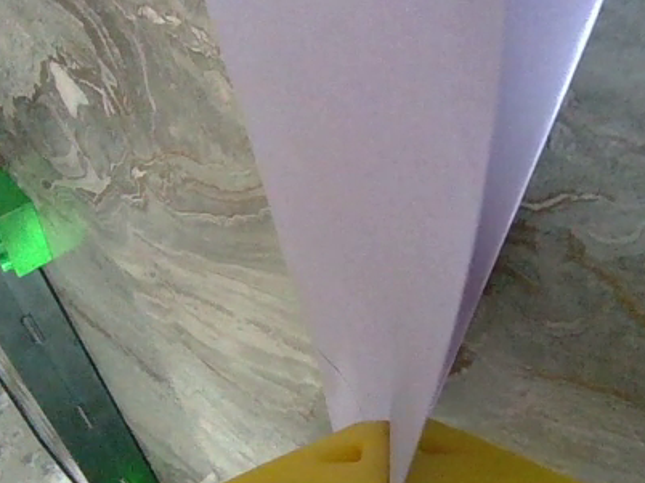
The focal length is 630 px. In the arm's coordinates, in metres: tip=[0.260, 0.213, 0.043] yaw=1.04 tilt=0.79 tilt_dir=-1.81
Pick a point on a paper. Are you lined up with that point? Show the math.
Paper: at (411, 101)
Spot straight below the gripper: (504, 339)
Gap right in the picture ~ -0.019 m
Gap up in the picture ~ 0.041 m
Picture right, in the arm's axes = (cos(yaw), sin(yaw)) = (cos(1.04), sin(1.04)) = (0.506, 0.862)
Picture up, in the arm's axes = (-sin(yaw), cos(yaw)) = (-0.862, 0.506)
Move = gap right * picture right + gap up * picture up = -0.019 * (0.506, 0.862) + 0.041 * (-0.862, 0.506) = (-0.045, 0.004) m
Goal = tip + move = (0.260, 0.213) + (-0.045, 0.004) = (0.215, 0.217) m
Length of the move = sqrt((-0.045)**2 + 0.004**2) = 0.045 m
Lined up (within 0.02 m)? 0.045 >= 0.02, so no
